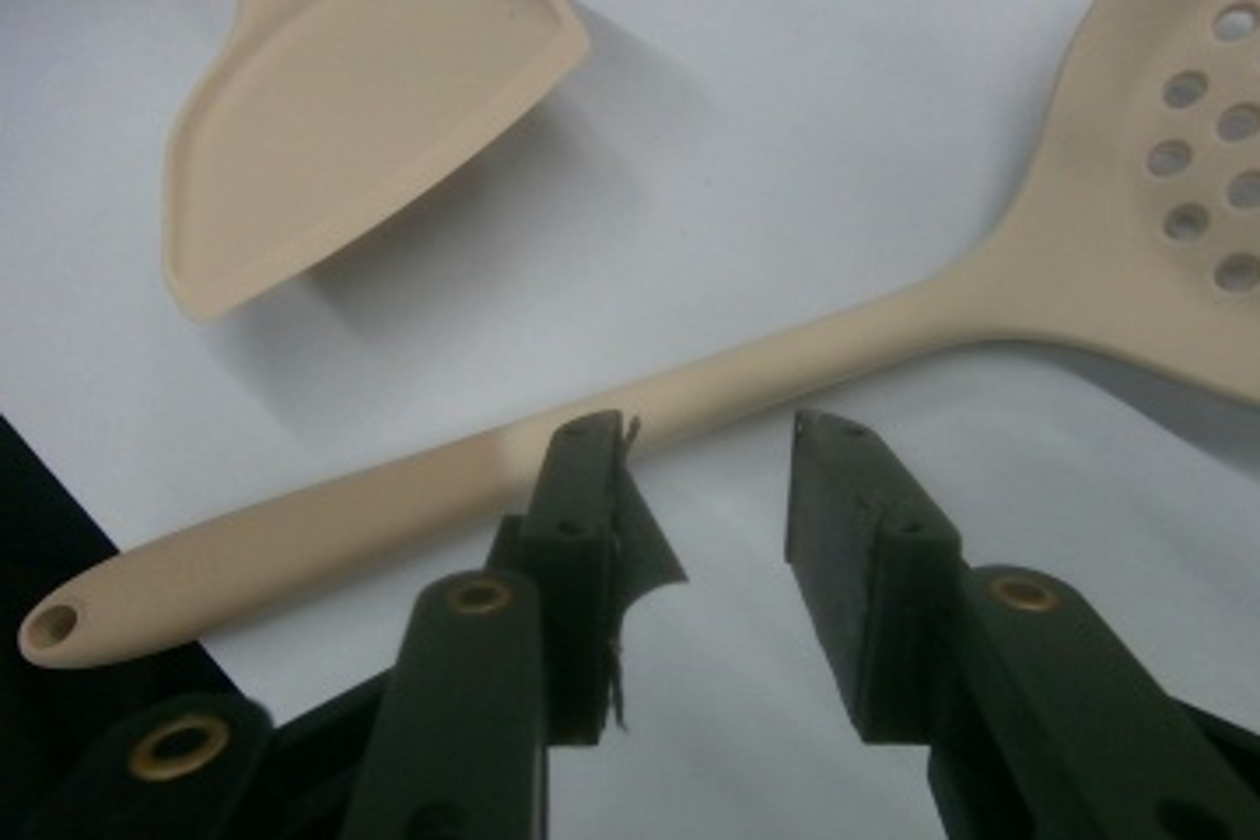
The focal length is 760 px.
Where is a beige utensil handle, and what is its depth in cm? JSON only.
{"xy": [271, 551], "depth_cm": 16.8}
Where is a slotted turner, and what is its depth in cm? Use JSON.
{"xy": [1177, 253], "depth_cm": 13.9}
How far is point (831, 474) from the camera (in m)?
0.090
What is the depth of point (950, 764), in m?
0.072
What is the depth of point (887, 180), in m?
0.165
